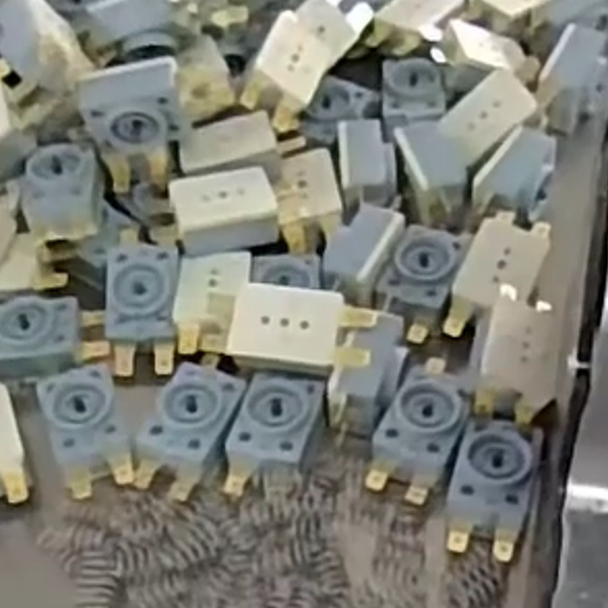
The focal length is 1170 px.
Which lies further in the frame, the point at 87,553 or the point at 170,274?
the point at 170,274

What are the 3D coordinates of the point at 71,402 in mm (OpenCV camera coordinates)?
(-81, 35, 409)

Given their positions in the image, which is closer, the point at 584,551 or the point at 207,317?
the point at 584,551

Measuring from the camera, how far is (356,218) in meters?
0.46

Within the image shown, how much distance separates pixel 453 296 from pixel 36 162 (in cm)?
16.7

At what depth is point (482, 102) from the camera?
1.607ft

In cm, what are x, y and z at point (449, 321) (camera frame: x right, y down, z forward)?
(5.4, 0.7, 43.1)

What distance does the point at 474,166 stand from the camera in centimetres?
47.1

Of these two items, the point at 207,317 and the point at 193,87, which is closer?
the point at 207,317

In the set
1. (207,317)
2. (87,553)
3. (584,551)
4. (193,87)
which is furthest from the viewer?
(193,87)

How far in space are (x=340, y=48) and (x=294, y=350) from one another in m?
0.17

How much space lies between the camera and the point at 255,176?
1.483ft

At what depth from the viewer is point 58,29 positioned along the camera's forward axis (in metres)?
0.45

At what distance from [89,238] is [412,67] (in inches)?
6.26

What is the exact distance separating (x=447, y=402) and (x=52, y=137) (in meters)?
0.19

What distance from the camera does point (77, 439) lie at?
1.320 ft

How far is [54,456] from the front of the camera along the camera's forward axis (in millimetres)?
402

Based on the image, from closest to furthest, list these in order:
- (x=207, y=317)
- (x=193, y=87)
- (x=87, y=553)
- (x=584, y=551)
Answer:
(x=584, y=551), (x=87, y=553), (x=207, y=317), (x=193, y=87)

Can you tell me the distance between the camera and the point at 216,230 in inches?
17.61

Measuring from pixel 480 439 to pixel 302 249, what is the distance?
11.2cm

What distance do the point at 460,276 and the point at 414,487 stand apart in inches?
3.41

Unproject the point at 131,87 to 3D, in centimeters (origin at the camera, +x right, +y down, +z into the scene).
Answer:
(-6.4, -8.0, 44.8)

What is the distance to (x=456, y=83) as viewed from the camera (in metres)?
0.50
